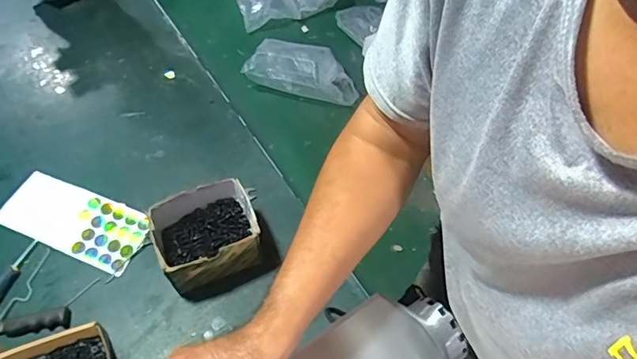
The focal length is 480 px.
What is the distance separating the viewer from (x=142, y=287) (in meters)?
0.736

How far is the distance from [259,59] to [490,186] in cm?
170.3

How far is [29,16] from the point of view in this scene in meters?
1.087

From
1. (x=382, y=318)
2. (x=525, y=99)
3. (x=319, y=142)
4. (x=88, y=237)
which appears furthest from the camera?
(x=319, y=142)

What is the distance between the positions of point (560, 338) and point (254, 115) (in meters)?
1.689

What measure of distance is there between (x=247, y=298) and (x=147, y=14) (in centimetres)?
75.1

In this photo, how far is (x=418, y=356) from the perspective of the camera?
0.498 meters

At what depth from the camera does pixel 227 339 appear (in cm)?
42.4

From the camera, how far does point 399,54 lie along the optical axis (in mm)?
363

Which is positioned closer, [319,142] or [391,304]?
[391,304]

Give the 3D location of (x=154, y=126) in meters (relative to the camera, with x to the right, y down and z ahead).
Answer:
(-0.311, -0.101, 0.901)

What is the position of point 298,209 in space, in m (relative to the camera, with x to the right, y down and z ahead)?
(-0.035, 0.053, 0.832)

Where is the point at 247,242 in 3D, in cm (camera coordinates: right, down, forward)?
(-10.1, 8.9, 67.6)

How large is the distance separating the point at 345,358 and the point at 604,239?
0.327 m

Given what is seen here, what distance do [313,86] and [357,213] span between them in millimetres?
1528

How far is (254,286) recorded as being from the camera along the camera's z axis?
73.6 cm

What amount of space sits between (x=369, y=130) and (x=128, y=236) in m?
0.502

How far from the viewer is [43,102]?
0.934m

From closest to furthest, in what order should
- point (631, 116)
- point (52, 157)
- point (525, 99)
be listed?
point (631, 116)
point (525, 99)
point (52, 157)

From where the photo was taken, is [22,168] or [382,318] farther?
[22,168]

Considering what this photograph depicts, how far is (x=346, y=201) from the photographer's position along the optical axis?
43.7 cm

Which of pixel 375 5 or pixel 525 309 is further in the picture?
pixel 375 5

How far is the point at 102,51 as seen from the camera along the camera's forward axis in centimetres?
101.7
